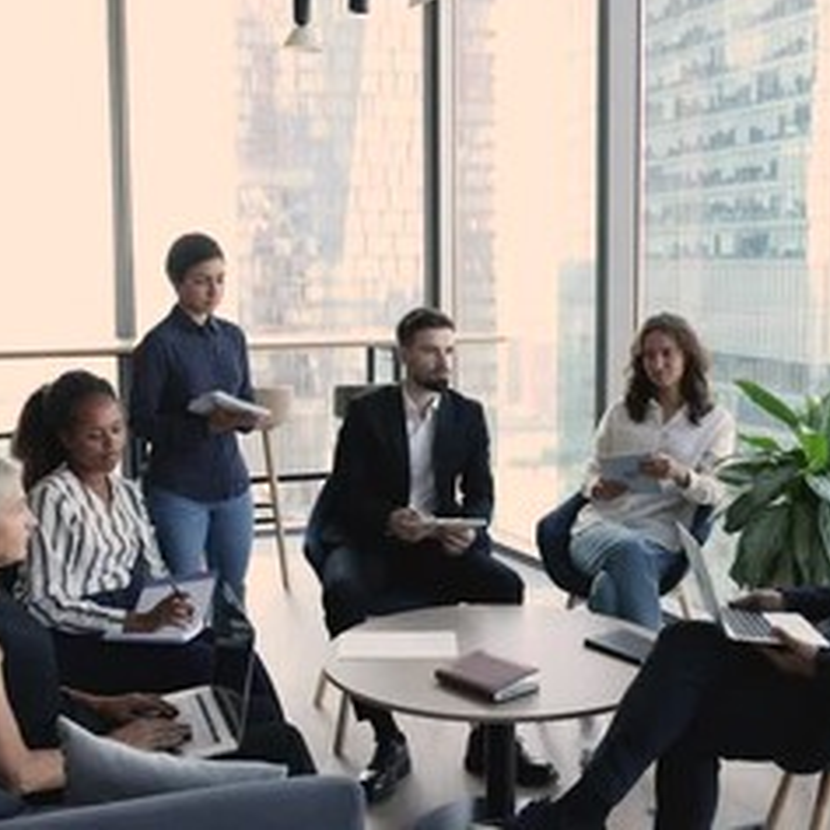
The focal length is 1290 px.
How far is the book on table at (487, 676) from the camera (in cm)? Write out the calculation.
Edges: (447, 661), (536, 691)
Physical span: about 18.9 cm
Span in pixels = sqrt((536 - 447)^2 + (691 - 661)^2) = 94 px
Depth = focal length * physical span / span in pixels = 1290 * 18.9 / 94 = 259.4 cm
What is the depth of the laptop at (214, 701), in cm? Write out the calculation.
Edges: (197, 579), (180, 754)
Physical span: about 33.1 cm
Span in pixels = sqrt((197 - 180)^2 + (754 - 579)^2) = 176 px
Depth = focal length * physical span / span in pixels = 1290 * 33.1 / 176 = 242.6 cm
